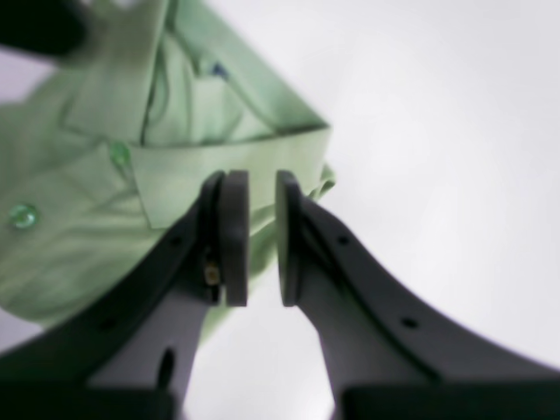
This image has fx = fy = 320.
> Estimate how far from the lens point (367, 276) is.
7.1 cm
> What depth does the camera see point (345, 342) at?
7.3 cm
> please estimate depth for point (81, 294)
21.3 cm
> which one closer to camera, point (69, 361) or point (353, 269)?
Point (69, 361)
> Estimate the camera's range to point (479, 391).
4.1 cm
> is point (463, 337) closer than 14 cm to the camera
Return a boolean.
True
